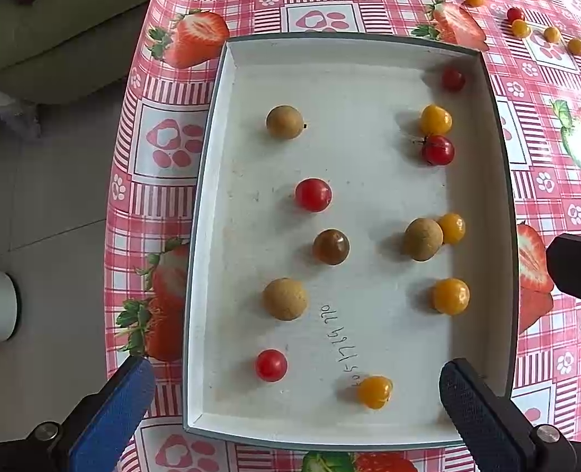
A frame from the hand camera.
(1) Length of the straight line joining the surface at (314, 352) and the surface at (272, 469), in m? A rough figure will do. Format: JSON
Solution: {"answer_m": 0.10}
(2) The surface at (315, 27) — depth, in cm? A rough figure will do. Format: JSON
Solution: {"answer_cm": 28}
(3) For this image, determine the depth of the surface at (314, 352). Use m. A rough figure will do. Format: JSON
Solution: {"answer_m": 0.22}
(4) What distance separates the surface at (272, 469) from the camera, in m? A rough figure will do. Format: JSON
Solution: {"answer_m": 0.21}
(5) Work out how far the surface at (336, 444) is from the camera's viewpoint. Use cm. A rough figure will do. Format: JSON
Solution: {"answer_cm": 18}
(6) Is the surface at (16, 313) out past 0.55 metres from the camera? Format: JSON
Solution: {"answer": true}
